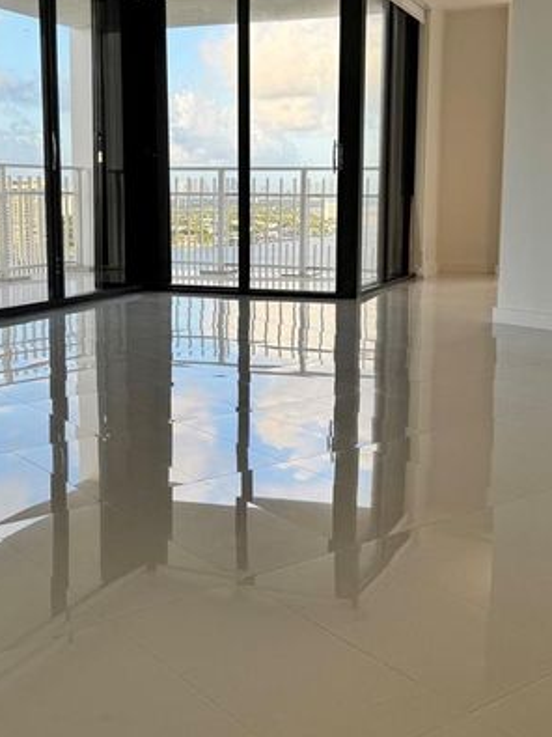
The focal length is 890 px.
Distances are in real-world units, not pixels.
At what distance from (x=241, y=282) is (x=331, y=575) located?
5.32 metres

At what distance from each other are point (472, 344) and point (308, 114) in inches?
107

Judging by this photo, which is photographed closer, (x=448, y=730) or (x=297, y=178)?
(x=448, y=730)

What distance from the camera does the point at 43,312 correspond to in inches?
238

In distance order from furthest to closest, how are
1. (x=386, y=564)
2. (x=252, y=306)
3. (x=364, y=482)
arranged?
(x=252, y=306), (x=364, y=482), (x=386, y=564)

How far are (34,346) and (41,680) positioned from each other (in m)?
3.46

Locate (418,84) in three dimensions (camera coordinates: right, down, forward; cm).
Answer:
(132, -263, 812)

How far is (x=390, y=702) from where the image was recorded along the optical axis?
1507mm

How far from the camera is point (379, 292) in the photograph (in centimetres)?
730

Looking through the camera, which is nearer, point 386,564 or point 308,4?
point 386,564

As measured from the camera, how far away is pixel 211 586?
1927 millimetres

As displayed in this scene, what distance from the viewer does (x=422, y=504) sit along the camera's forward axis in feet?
7.96

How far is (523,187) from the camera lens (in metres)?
5.34

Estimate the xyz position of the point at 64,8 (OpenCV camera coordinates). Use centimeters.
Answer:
(-150, -255, 612)

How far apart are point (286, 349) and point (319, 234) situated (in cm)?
283

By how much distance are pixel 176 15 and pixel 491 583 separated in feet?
19.8

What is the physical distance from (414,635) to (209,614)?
1.32 ft

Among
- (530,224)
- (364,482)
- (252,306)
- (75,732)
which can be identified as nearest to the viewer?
(75,732)

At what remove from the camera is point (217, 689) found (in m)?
1.54

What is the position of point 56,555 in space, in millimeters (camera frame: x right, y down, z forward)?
(-506, 427, 2075)

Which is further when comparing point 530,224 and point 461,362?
point 530,224

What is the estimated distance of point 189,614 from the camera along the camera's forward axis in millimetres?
1804

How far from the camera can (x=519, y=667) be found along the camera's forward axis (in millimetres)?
1622
